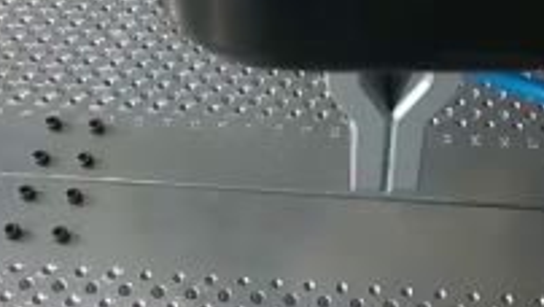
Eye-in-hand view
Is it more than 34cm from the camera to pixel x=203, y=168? Yes
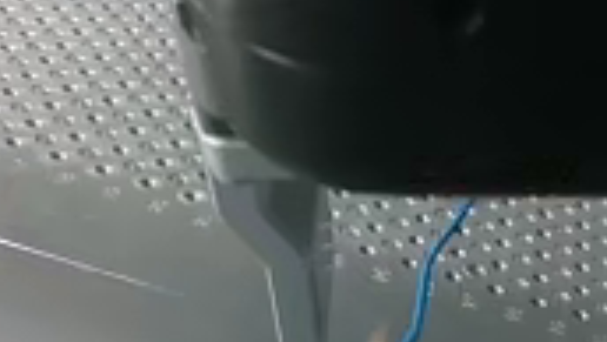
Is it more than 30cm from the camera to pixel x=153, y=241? Yes
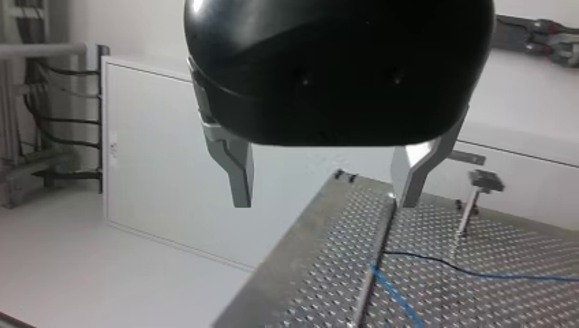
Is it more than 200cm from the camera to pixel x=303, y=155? No
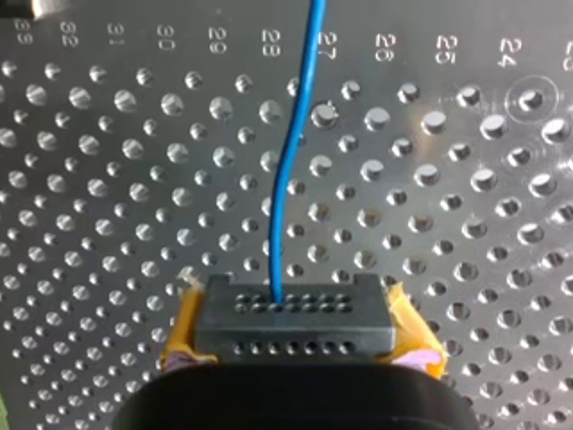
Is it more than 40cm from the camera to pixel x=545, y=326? No
